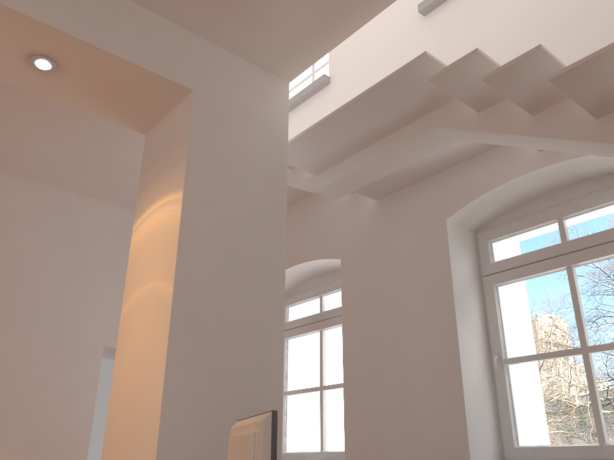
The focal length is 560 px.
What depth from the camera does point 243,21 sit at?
331 centimetres

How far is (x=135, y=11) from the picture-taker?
3159 millimetres

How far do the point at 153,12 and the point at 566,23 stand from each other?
2.63 m

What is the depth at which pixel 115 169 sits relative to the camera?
4.96 meters

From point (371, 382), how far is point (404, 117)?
196 centimetres

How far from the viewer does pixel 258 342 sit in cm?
304

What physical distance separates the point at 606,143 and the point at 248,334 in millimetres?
1982

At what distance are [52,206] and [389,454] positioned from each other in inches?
144

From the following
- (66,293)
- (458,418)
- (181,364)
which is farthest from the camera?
(66,293)

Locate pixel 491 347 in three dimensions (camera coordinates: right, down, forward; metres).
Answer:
(1.27, 0.81, 3.88)

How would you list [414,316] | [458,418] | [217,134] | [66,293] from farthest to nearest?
[66,293] > [414,316] > [458,418] > [217,134]

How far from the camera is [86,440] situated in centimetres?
482

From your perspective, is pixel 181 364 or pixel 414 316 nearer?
pixel 181 364

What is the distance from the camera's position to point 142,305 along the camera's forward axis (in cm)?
304

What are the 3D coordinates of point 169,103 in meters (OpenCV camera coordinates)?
(-0.82, -0.76, 3.38)

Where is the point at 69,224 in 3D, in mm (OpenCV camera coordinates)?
(-2221, -54, 5274)

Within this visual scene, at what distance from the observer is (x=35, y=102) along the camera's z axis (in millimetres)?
4054

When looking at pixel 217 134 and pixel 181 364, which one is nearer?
pixel 181 364

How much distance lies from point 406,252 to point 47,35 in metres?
2.76

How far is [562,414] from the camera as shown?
5131 millimetres

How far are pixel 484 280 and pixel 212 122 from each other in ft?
7.28

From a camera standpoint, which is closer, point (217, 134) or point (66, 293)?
point (217, 134)

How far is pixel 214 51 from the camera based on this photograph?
3.47 meters
